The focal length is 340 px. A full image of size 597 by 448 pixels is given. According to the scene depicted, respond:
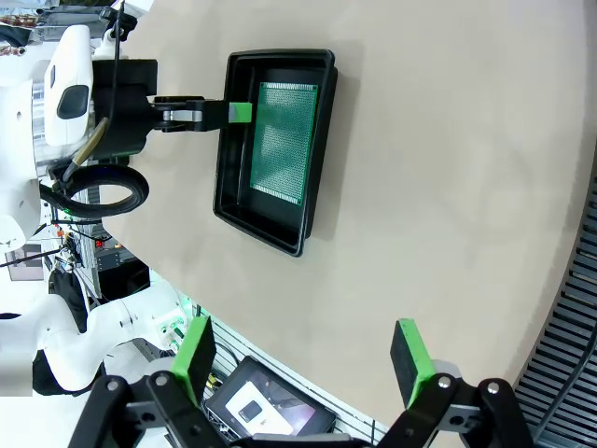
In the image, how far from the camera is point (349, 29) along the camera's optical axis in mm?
258

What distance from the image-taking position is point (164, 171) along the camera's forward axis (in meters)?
0.510

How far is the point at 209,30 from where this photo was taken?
376mm

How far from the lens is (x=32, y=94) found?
0.181 meters

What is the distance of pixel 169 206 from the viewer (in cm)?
52.0

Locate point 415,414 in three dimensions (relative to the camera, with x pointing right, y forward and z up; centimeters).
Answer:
(3.2, 7.7, -4.9)

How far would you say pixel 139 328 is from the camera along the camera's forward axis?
764 mm

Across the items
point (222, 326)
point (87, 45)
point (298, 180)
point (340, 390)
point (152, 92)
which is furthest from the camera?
point (222, 326)

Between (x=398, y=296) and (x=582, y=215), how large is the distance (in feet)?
0.562

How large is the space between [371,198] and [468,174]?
0.088m

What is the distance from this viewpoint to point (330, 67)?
0.249 m

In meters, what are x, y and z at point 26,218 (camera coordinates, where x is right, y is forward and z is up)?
(-0.241, 0.226, 0.013)

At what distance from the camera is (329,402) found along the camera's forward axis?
56.7 cm

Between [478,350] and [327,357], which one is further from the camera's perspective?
[327,357]

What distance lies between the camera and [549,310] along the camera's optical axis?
0.197 m

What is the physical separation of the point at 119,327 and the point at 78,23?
7.697 ft

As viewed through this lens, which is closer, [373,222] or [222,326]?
[373,222]

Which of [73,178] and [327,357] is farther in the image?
[327,357]

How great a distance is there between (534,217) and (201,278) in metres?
0.446

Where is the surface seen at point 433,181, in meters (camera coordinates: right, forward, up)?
(0.106, 0.245, 0.041)

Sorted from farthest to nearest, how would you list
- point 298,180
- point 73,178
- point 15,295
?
point 15,295, point 298,180, point 73,178

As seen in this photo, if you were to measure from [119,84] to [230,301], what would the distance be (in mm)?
319

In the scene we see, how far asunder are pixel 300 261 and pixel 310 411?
381mm
